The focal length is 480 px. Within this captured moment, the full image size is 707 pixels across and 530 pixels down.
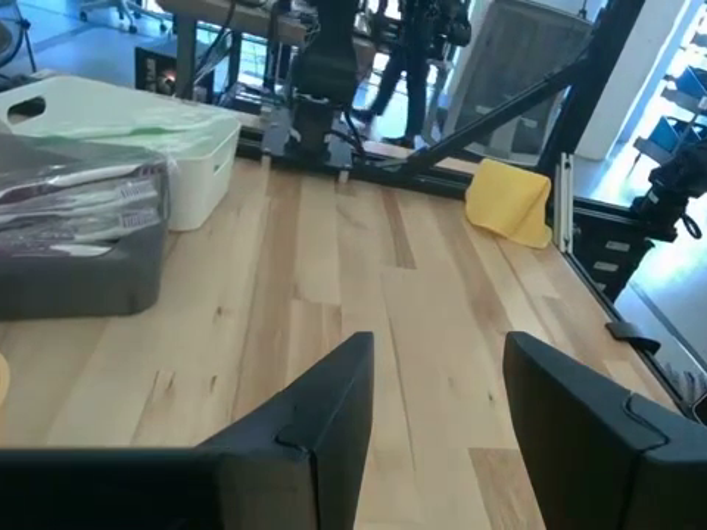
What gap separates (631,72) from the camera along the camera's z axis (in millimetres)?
3692

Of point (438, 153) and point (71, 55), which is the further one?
point (71, 55)

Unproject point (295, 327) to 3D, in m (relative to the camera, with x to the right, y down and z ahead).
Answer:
(-0.048, 0.052, 0.406)

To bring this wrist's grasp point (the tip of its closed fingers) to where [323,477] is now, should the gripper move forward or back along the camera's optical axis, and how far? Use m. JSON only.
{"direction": "back", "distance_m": 0.047}

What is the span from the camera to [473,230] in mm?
641

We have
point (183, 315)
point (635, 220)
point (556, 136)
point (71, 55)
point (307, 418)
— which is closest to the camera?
point (307, 418)

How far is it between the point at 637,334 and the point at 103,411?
1.641 ft

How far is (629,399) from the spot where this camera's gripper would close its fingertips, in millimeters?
44

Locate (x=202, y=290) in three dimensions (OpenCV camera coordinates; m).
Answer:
(-0.127, 0.022, 0.421)

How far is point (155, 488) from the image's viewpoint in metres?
0.036

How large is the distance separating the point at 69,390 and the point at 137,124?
308mm

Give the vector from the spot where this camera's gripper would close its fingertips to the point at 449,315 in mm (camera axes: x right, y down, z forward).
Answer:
(74, 30, 359)

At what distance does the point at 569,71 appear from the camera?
2.051 feet

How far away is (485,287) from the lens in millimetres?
524

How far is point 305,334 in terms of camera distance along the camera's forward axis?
400 mm

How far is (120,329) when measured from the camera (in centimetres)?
36.5

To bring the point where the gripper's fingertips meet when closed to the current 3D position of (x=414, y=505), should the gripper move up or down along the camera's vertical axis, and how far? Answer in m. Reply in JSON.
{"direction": "down", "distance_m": 0.129}

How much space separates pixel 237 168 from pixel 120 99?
15.1cm

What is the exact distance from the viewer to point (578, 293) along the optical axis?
0.557 m

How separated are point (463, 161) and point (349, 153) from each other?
19.2 cm

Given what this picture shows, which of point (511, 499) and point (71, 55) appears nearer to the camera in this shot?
point (511, 499)

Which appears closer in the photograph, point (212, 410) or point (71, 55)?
point (212, 410)

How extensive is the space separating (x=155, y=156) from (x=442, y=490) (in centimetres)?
35.2

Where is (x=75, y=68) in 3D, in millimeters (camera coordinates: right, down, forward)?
(-1591, -1135, 2922)

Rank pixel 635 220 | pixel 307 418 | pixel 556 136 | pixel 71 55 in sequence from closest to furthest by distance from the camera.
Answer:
pixel 307 418
pixel 556 136
pixel 635 220
pixel 71 55

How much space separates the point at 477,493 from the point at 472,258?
31.9cm

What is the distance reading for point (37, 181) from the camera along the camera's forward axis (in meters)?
0.377
